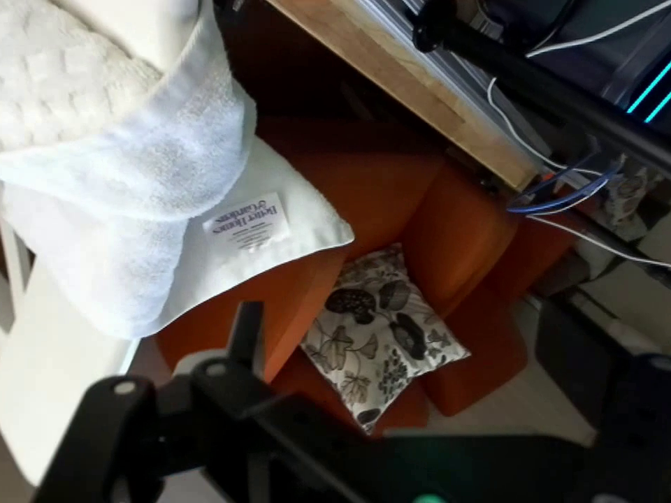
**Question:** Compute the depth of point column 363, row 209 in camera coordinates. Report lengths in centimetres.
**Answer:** It's 121.2 centimeters away.

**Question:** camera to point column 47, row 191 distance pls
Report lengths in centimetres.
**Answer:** Point column 47, row 191 sits about 24.3 centimeters away.

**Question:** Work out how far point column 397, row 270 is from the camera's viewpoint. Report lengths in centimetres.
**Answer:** 138.4 centimeters from the camera.

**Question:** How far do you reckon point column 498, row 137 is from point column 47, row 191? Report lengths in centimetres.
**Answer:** Roughly 76.8 centimeters in a straight line.

